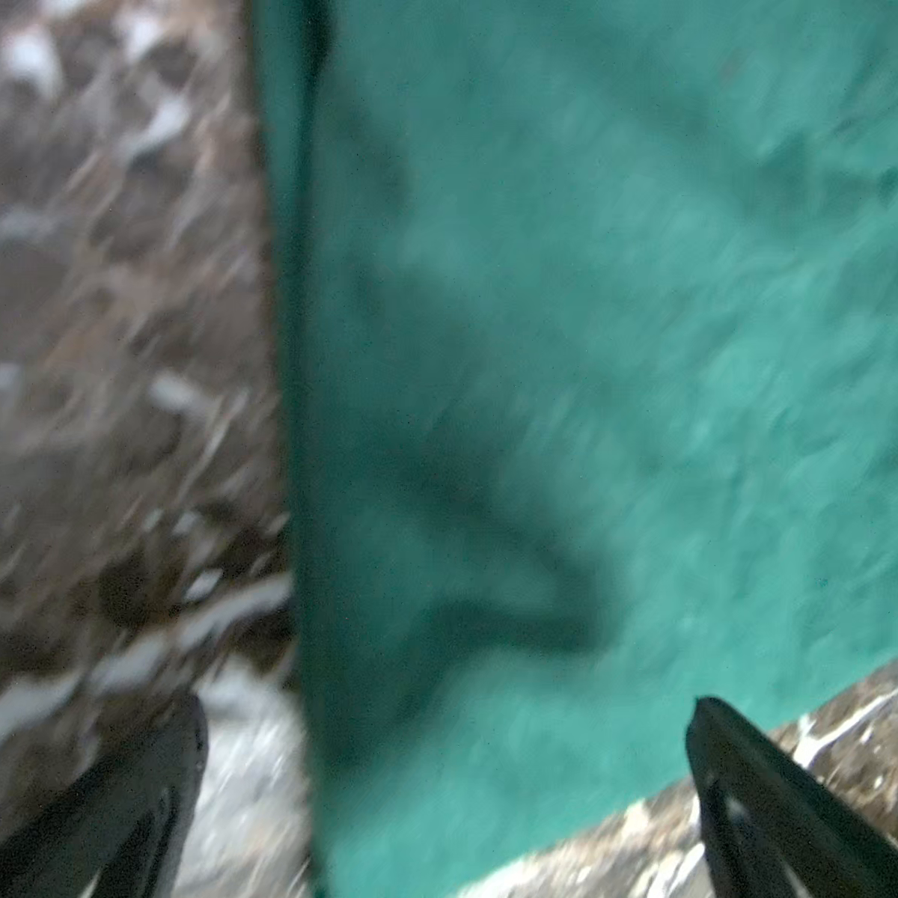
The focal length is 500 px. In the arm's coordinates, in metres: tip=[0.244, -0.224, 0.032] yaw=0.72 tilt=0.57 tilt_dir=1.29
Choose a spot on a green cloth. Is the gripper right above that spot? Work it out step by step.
Green cloth: at (656, 235)
Going straight down, the gripper lands at: (393, 664)
Error right in the picture: about 0.048 m
Error up in the picture: about 0.085 m
Picture right, in the arm's axes = (cos(yaw), sin(yaw)) = (cos(0.72), sin(0.72)) = (0.752, 0.659)
Picture up, in the arm's axes = (-sin(yaw), cos(yaw)) = (-0.659, 0.752)
Move = error right * picture right + error up * picture up = 0.048 * (0.752, 0.659) + 0.085 * (-0.659, 0.752) = (-0.020, 0.096) m
New position = tip + move = (0.244, -0.224) + (-0.020, 0.096) = (0.224, -0.128) m
Distance to move = sqrt((-0.020)^2 + 0.096^2) = 0.098 m
Lined up (within 0.02 m)? 0.098 >= 0.02, so no
